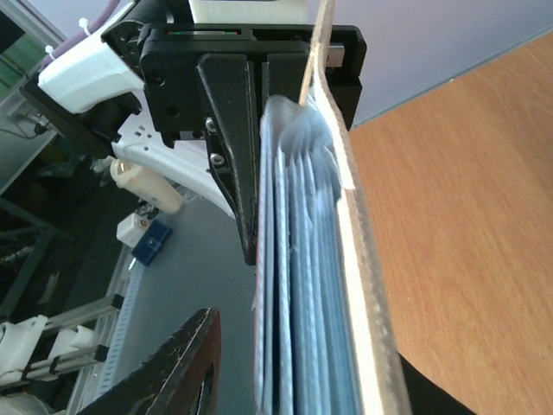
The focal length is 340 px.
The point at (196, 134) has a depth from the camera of 18 cm.
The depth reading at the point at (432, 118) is 57 cm.
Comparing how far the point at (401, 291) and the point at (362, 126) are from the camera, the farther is the point at (362, 126).
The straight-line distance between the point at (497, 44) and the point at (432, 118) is 22 cm.
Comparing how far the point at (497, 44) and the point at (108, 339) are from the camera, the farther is the point at (108, 339).
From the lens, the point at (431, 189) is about 49 cm away.
